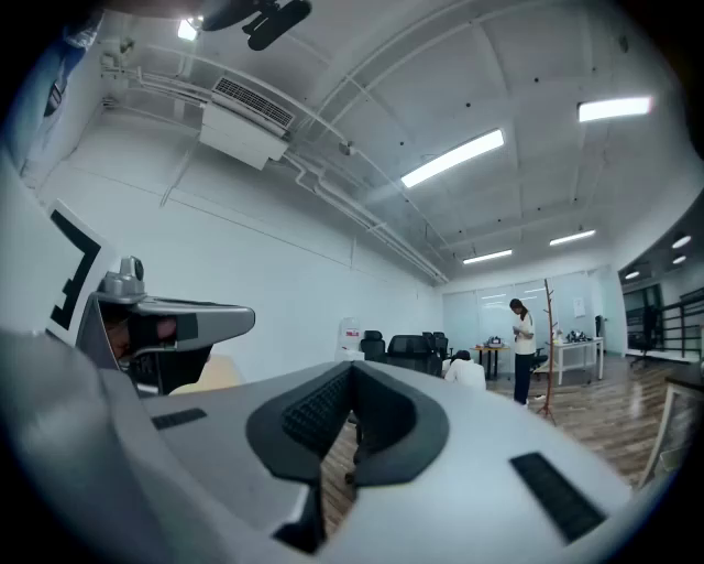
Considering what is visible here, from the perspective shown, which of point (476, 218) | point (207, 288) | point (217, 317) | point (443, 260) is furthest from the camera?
point (443, 260)

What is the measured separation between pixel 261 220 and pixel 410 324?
3.349 metres

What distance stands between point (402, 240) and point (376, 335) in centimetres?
162.8

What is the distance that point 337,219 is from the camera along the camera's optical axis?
251.7cm

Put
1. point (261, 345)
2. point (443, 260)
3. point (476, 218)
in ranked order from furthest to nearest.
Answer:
point (443, 260) > point (476, 218) > point (261, 345)

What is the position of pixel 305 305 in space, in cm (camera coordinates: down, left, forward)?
(28.5, 55.8, 194.0)

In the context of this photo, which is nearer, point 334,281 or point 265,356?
point 265,356

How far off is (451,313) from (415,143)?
422.7 cm

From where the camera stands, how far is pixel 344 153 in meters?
1.402

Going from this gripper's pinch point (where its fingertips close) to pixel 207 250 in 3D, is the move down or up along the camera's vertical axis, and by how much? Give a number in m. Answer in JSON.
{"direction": "up", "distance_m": 0.355}

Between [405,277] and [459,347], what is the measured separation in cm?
254.8

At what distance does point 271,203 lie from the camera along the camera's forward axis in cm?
180.5

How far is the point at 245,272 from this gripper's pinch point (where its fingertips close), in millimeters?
1787

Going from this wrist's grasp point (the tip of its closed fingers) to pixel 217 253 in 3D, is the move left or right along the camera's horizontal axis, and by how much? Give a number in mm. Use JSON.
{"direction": "left", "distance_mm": 1305}

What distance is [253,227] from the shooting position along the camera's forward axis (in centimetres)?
162.9

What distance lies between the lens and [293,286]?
187.1 centimetres

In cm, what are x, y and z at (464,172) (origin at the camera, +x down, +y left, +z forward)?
(-177.9, -183.6, 209.6)

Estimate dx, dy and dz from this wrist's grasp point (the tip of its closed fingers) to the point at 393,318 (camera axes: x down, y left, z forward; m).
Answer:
(0.653, -0.801, 2.970)

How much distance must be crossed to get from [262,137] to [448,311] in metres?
5.351

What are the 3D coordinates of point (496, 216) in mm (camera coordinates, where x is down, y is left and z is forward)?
(-1477, -3268, 2893)

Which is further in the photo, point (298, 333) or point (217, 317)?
point (298, 333)

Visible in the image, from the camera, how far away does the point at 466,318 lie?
12.882ft

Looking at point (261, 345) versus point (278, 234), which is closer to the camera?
point (261, 345)

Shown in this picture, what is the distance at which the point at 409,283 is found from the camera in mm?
3689

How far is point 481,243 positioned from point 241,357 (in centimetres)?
533.7

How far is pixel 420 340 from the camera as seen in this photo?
1.175m

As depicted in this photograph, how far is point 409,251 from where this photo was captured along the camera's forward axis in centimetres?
311.5
